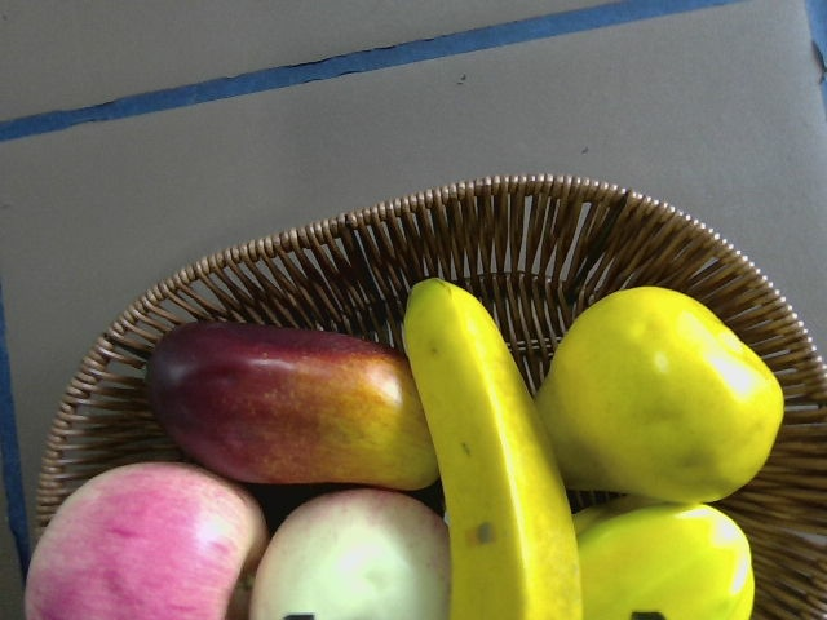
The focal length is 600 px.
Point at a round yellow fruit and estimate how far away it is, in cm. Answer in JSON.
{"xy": [659, 406], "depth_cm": 18.9}
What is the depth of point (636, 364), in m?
0.193
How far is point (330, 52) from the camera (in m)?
0.281
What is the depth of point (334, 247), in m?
0.236
